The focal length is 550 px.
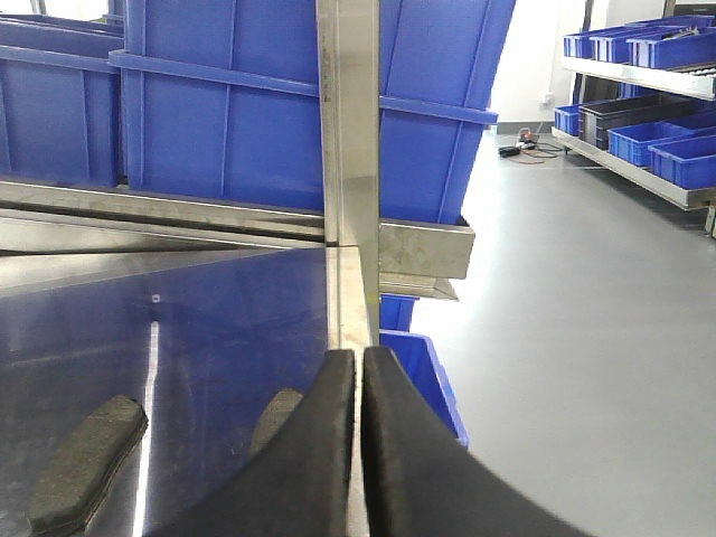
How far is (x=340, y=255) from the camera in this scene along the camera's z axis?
2.054ft

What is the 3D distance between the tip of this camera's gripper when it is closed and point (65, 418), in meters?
0.324

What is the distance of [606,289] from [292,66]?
7.075 ft

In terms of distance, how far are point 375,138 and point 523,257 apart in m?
2.296

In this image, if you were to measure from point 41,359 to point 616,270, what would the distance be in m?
2.624

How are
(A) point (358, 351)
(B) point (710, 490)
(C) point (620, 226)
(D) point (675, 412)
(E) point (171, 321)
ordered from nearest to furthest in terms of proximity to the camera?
(A) point (358, 351) → (E) point (171, 321) → (B) point (710, 490) → (D) point (675, 412) → (C) point (620, 226)

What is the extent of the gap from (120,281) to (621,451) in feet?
4.741

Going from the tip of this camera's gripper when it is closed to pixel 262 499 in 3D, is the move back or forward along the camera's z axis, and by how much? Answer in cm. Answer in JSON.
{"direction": "back", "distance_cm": 5.5}

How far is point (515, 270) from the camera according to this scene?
2.625m

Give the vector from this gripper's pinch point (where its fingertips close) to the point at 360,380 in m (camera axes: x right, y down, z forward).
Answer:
(0.001, -0.001, 0.002)

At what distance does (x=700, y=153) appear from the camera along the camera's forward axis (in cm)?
319.9

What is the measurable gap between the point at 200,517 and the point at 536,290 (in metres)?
2.501

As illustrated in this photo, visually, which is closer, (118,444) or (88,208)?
(118,444)

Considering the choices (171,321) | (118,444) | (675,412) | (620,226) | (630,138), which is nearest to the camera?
(118,444)

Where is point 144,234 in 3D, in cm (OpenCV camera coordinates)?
(-24.6, -1.8, 64.2)

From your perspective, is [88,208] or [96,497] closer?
[96,497]

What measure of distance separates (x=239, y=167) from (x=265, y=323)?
28.9cm

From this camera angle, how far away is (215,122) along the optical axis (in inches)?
26.78

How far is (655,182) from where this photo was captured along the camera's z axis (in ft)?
10.609

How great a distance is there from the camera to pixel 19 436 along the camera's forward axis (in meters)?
0.350

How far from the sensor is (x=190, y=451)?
33.9 cm

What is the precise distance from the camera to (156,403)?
1.254ft

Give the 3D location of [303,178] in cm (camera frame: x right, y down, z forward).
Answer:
(-6.9, -9.3, 71.5)

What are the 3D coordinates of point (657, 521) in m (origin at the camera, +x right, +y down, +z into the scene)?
(0.702, 0.637, 1.297)

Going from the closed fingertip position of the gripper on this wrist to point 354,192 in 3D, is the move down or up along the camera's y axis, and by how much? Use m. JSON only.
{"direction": "up", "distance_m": 0.096}

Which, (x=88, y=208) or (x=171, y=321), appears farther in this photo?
(x=88, y=208)

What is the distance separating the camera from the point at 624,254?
9.082ft
